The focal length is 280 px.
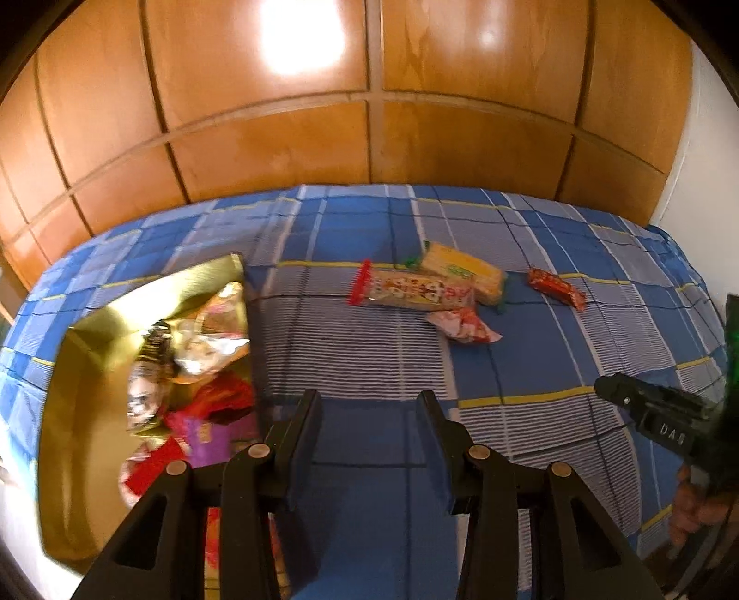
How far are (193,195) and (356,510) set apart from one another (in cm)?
58.9

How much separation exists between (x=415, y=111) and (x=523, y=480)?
19.11 inches

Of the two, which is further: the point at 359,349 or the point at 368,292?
the point at 368,292

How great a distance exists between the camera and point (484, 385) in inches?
8.43

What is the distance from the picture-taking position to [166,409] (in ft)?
0.592

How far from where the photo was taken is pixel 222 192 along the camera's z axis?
18.00 inches

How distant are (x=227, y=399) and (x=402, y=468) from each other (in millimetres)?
137

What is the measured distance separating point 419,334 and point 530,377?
0.108 m

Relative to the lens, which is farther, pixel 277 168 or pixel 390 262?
pixel 277 168

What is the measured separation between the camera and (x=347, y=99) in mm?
345

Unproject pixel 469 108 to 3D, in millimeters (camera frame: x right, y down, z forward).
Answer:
(166, -351, 345)

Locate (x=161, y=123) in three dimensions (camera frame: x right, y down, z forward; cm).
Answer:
(-37.7, -36.4, 31.6)

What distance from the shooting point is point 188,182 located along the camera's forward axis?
1.398ft

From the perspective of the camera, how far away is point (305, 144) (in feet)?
1.316

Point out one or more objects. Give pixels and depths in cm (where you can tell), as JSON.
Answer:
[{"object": "yellow cracker pack", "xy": [462, 272], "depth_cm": 27.4}, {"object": "gold box", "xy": [88, 369]}, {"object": "small red-and-white candy", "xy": [462, 325], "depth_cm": 22.1}, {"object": "red pack", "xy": [556, 285], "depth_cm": 26.9}]

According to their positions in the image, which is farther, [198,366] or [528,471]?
[198,366]

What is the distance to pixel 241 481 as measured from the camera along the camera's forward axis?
2.41 inches

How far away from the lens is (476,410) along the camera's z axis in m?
0.200
